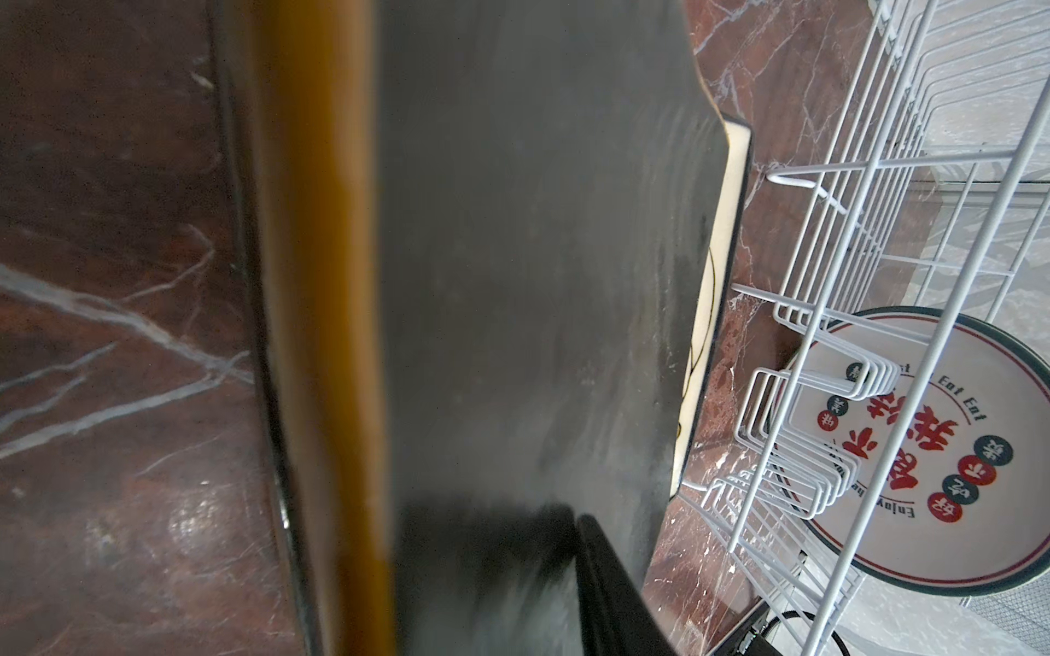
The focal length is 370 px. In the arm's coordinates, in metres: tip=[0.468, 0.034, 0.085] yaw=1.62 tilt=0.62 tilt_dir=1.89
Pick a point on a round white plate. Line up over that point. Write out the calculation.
Round white plate: at (957, 536)
Where the gripper would land: (417, 412)
Error right in the image ~ 0.322 m
Error up in the image ~ -0.132 m
Image right, in the arm's axes = (cos(yaw), sin(yaw)) = (cos(1.62), sin(1.62)) = (-0.049, 0.999)
Image up, in the arm's axes = (-sin(yaw), cos(yaw)) = (-0.999, -0.049)
Move = error right * image right + error up * image up = 0.322 * (-0.049, 0.999) + (-0.132) * (-0.999, -0.049) = (0.116, 0.328) m
Target = tip + move = (0.468, 0.034) + (0.116, 0.328) = (0.584, 0.362) m
Length of the move = sqrt(0.116**2 + 0.328**2) = 0.348 m
Lined up to begin with (within 0.02 m)? 0.348 >= 0.02, so no
